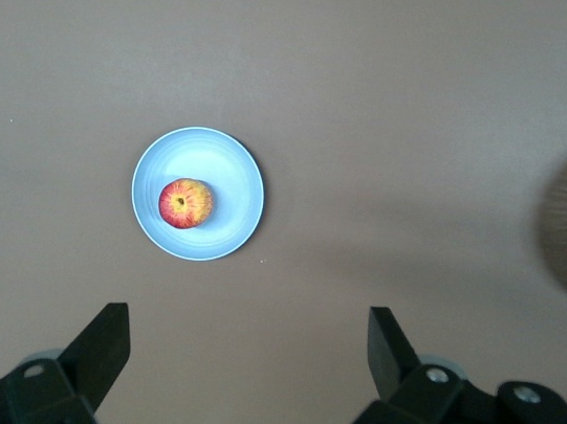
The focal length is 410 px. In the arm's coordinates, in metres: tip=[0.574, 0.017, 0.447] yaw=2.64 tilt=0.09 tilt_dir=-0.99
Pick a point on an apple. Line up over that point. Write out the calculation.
Apple: pixel (186, 199)
Going straight down, the gripper lands at: (291, 203)
Gap right in the picture ≈ -0.142 m
Gap up in the picture ≈ 0.015 m
Picture right, in the arm's axes = (cos(yaw), sin(yaw)) = (cos(2.64), sin(2.64)) = (-0.877, 0.481)
Picture up, in the arm's axes = (-sin(yaw), cos(yaw)) = (-0.481, -0.877)
Move = gap right × picture right + gap up × picture up = -0.142 × (-0.877, 0.481) + 0.015 × (-0.481, -0.877) = (0.117, -0.081) m
New position = tip + move = (0.574, 0.017) + (0.117, -0.081) = (0.691, -0.064) m
Length of the move = √(0.117² + (-0.081)²) = 0.142 m
Lined up to begin with (within 0.02 m)? 0.142 ≥ 0.02, so no
